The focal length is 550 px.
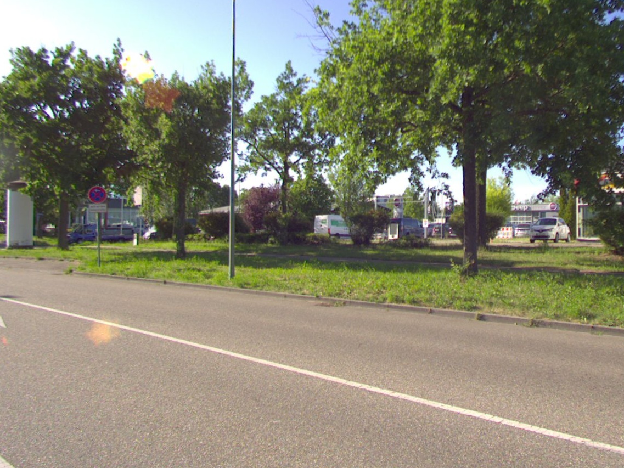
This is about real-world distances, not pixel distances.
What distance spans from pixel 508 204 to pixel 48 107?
83.0ft

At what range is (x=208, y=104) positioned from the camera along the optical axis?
70.5ft

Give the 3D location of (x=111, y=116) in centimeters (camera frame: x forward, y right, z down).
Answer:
(2893, -1015, -586)

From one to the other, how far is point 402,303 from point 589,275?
5.88 m

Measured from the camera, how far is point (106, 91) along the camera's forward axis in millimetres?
28274

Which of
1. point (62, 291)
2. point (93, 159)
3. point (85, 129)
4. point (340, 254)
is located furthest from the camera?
point (93, 159)

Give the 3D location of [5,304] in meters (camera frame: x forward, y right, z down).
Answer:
(12.18, -6.30, 1.41)

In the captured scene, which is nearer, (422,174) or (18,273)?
(422,174)

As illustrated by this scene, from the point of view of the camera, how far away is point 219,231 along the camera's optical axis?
37.2 m

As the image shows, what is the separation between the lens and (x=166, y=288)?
16280mm

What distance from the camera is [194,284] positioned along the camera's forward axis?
16.2 meters

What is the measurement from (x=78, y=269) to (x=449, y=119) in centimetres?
1477

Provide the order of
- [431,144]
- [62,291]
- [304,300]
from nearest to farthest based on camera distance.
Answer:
1. [304,300]
2. [62,291]
3. [431,144]

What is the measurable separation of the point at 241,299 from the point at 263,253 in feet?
49.1

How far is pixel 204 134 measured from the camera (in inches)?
828

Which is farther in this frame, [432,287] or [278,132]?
[278,132]

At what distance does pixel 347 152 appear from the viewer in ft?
49.8

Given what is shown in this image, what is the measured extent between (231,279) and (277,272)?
6.22 feet

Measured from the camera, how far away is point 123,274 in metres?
19.7

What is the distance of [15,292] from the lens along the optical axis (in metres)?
14.9

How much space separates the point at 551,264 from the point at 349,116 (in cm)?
1023

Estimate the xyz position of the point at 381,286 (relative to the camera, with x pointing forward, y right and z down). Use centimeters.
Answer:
(1247, 160, 117)

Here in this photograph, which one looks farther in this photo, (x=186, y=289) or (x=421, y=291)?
(x=186, y=289)
